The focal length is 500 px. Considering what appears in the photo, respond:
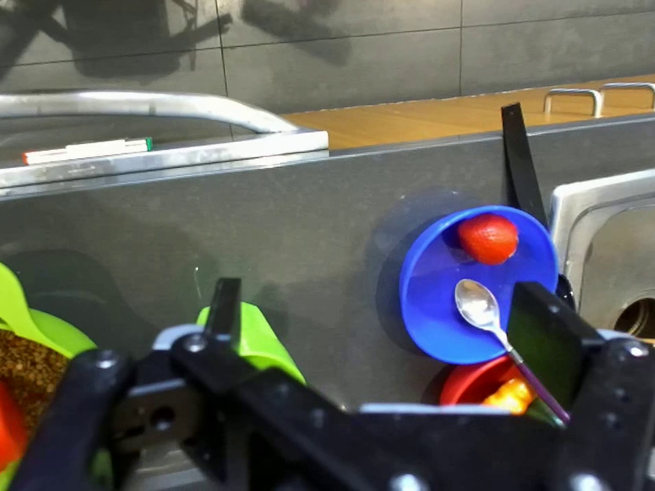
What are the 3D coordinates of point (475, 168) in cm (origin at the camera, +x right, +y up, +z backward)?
(12.6, 6.6, -44.0)

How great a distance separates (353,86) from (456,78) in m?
0.294

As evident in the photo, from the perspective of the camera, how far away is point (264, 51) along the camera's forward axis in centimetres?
118.7

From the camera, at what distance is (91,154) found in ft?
1.306

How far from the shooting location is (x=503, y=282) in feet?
1.552

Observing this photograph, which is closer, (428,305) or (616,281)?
(428,305)

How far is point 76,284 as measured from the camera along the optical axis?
14.83 inches

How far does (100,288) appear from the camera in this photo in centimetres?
38.2

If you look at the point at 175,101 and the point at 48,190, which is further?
the point at 175,101

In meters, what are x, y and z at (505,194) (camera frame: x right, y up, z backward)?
(0.156, 0.045, -0.455)

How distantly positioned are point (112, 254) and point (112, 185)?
0.054m

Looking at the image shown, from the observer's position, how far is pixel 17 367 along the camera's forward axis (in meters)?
0.369

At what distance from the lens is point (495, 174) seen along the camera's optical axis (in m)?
0.446

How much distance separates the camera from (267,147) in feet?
1.368

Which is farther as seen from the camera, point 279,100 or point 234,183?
point 279,100

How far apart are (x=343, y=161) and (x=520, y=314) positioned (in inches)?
10.47

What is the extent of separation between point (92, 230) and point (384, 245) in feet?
0.780

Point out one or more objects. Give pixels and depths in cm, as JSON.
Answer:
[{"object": "red bowl", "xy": [462, 385], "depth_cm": 45.7}, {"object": "blue bowl", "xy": [428, 300], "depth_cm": 46.1}, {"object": "spoon", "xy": [482, 313], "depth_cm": 46.0}]
